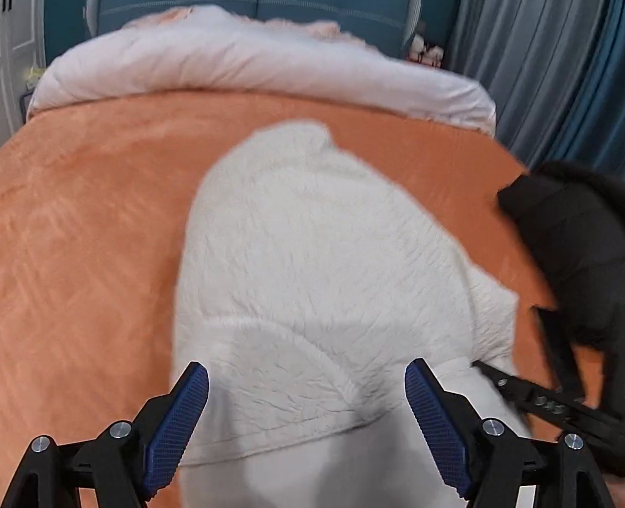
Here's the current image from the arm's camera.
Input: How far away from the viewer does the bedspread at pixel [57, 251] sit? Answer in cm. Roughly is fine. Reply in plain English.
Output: The z-distance from the camera to the bedspread at pixel [57, 251] is 31 centimeters.
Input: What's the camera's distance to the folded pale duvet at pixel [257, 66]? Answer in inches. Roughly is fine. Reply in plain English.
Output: In this image, the depth of the folded pale duvet at pixel [257, 66] is roughly 30 inches.
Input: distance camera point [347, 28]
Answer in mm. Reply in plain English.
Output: The distance between the lens and point [347, 28] is 1430 millimeters.
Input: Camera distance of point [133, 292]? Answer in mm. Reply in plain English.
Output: From the viewpoint of this photo, point [133, 292] is 297 millimeters away.
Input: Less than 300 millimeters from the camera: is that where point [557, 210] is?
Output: no
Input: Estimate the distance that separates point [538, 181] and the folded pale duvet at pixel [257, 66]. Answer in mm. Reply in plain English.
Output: The straight-line distance between point [538, 181] and the folded pale duvet at pixel [257, 66] is 785 millimeters.
